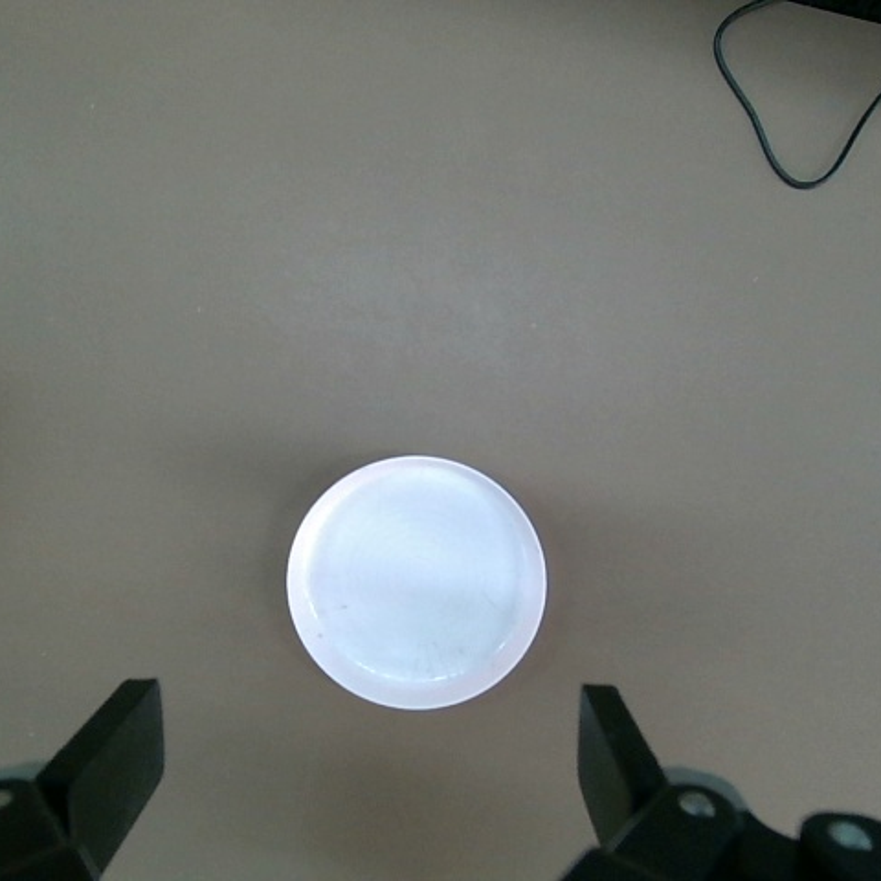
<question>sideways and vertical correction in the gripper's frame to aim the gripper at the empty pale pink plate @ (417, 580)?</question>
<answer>0.9 cm right, then 8.2 cm down.</answer>
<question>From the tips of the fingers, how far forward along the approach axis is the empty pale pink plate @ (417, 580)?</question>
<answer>35.0 cm forward.</answer>
